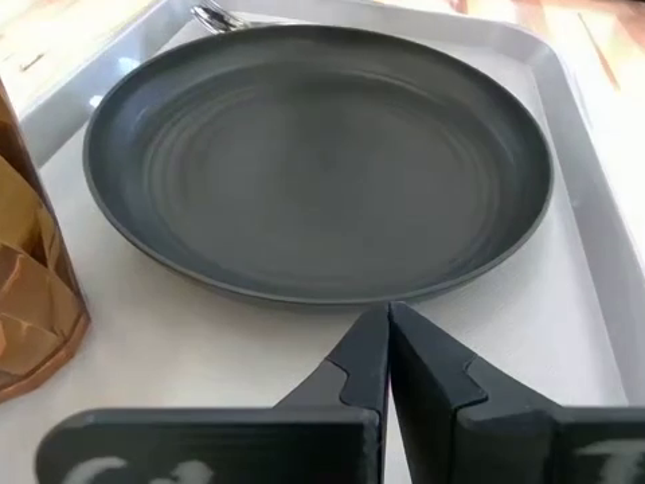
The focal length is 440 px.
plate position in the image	[315, 160]
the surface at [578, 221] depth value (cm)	25.0
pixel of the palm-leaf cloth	Palm-leaf cloth not visible
